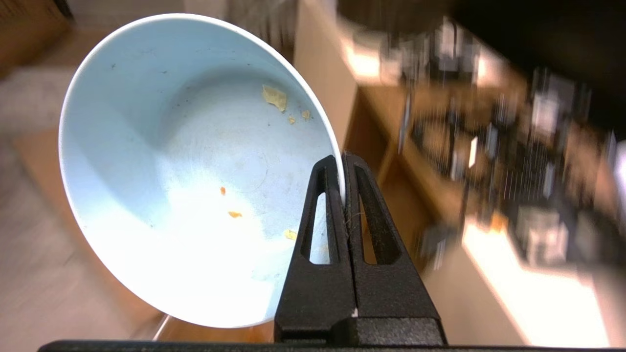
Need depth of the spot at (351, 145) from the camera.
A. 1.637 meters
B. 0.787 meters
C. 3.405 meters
B
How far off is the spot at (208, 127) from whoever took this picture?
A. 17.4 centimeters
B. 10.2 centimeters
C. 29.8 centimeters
A
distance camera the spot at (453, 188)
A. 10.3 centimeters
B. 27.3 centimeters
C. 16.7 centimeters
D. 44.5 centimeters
D
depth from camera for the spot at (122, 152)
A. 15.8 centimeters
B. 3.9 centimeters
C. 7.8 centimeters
A
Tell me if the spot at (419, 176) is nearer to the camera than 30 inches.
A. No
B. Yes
B
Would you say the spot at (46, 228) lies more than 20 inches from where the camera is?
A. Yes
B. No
A
